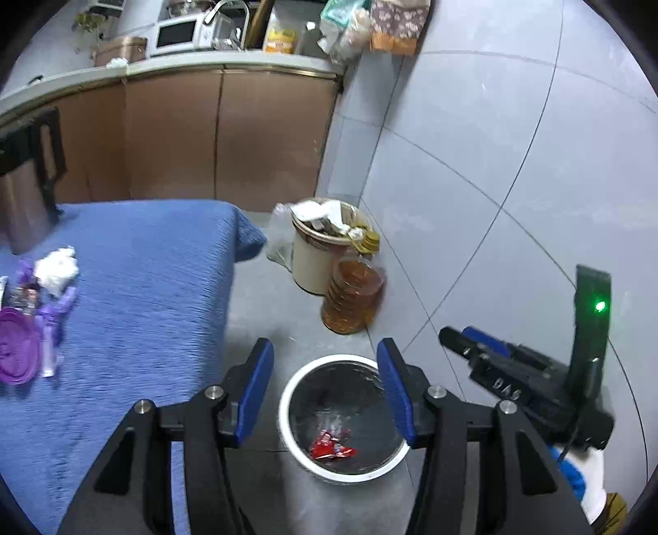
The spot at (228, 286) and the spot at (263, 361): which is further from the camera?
The spot at (228, 286) is farther.

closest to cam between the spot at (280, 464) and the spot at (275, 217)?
The spot at (280, 464) is closer.

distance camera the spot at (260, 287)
I'd estimate 903mm.

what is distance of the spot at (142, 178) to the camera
Approximately 846mm.

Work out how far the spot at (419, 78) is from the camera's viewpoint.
Depth: 517mm.

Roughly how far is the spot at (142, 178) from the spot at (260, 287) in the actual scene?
Just about 755mm.

